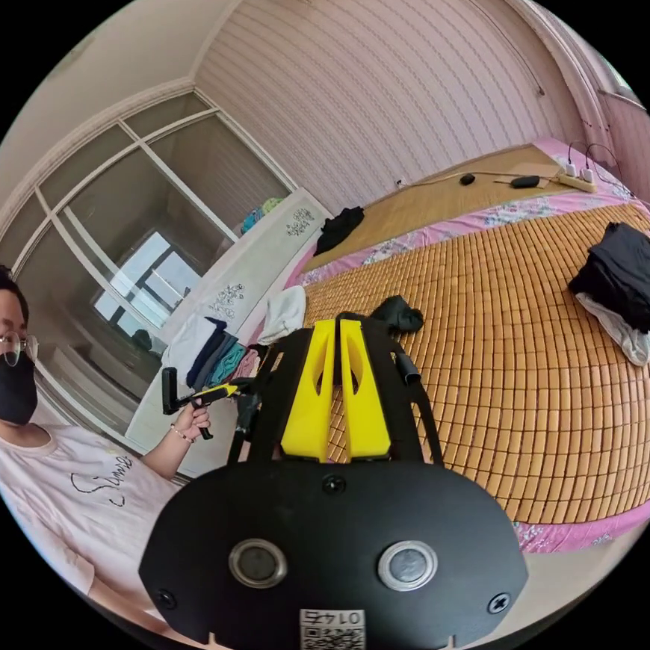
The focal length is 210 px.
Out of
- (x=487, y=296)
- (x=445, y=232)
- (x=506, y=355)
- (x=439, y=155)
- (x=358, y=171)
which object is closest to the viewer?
(x=506, y=355)

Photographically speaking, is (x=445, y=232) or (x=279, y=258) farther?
(x=279, y=258)

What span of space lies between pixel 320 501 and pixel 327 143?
239.4 centimetres

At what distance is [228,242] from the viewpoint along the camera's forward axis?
168.3cm

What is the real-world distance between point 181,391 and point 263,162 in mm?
2469

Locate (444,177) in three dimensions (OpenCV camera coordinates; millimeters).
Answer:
(903, -1124, 1198)

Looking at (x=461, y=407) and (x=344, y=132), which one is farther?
(x=344, y=132)

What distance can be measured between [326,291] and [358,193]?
1.41 meters

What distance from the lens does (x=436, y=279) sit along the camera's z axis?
26.97 inches

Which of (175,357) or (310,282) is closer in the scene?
(175,357)

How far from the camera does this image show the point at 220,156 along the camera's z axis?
1.74 metres

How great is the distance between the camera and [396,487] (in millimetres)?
43

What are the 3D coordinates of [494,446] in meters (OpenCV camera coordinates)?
(0.328, 0.241, 0.286)

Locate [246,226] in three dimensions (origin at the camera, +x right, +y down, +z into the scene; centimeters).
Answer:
(-84.2, -103.0, 198.6)

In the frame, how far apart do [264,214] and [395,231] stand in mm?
1461

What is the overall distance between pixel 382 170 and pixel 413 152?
356 mm

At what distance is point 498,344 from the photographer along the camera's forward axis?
1.316ft

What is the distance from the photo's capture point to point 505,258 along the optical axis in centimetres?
50.9

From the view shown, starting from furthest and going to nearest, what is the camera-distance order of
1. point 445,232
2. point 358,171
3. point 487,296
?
1. point 358,171
2. point 445,232
3. point 487,296

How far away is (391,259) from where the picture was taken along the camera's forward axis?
38.36 inches

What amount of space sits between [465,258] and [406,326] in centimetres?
35.3

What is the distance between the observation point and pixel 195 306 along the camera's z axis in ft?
4.66

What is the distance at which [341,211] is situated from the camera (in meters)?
2.19
